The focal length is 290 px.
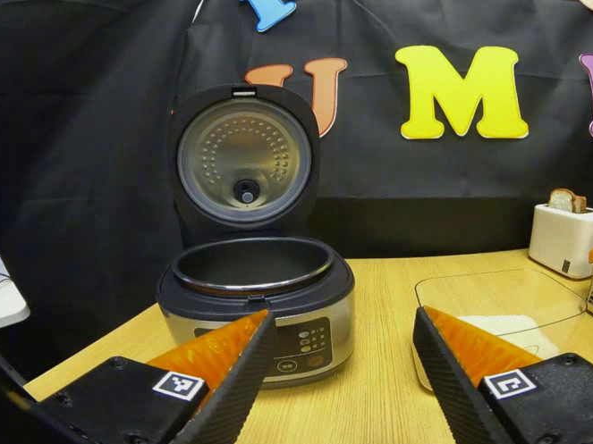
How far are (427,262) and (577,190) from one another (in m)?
0.464

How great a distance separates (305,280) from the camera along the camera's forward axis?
257 mm

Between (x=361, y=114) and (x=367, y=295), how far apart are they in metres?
0.494

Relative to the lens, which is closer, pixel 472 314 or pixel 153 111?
pixel 472 314

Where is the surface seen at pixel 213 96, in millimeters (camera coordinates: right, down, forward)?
(-116, -179, 327)

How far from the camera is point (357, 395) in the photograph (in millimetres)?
247

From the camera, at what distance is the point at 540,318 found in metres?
0.286

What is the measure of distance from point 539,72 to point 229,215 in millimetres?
791

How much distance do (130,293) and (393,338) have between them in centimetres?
82.6

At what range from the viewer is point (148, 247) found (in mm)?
841

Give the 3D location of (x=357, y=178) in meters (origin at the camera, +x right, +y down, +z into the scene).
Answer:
(0.151, -0.124, 0.691)

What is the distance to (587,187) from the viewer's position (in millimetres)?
429

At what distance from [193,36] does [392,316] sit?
3.758ft

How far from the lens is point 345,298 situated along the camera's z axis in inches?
9.77

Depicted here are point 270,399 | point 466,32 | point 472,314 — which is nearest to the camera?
point 270,399

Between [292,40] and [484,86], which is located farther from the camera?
[292,40]

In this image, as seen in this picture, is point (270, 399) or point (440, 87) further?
point (440, 87)

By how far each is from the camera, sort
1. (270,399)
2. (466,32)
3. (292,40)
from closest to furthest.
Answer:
(270,399) → (466,32) → (292,40)

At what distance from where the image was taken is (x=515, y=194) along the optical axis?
1.756ft

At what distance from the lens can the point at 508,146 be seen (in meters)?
0.511

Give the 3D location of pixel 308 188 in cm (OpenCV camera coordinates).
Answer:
(1.6, -5.6, 41.4)

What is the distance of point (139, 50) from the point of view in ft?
2.241

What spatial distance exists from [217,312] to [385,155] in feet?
1.912
